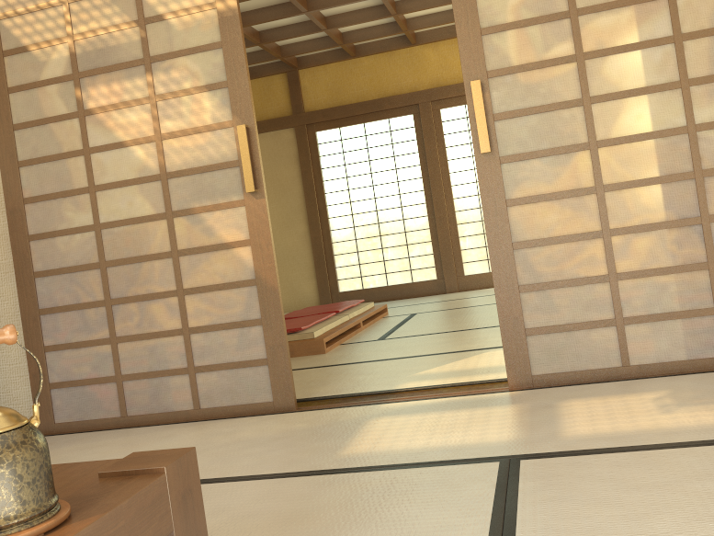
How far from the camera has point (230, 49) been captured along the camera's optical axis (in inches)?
142

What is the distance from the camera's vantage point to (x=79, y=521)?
1.18 meters

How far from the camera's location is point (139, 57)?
3.72 metres

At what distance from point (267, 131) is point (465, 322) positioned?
15.1ft

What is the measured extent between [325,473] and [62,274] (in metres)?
1.97

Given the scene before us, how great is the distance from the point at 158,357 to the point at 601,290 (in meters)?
1.99

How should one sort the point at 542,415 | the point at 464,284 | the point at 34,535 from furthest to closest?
the point at 464,284 > the point at 542,415 > the point at 34,535

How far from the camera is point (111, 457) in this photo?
10.5 ft

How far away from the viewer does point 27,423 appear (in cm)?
119

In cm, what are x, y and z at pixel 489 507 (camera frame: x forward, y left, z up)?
(203, -32, -58)

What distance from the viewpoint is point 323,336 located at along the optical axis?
5667 millimetres

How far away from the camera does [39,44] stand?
3.82 meters

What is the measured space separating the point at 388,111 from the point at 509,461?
7.52 m

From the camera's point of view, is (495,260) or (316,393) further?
(316,393)

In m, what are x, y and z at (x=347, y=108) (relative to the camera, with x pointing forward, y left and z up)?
(9.56, 0.11, 1.89)

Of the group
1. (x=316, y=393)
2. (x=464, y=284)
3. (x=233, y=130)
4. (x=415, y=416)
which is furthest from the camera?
(x=464, y=284)

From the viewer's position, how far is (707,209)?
3.23 m

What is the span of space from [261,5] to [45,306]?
4.48 m

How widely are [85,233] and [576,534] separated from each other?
280cm

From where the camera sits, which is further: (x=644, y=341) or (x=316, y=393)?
(x=316, y=393)

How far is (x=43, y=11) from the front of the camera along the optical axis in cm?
381

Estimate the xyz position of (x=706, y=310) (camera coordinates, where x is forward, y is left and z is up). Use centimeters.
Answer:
(326, -137, -17)
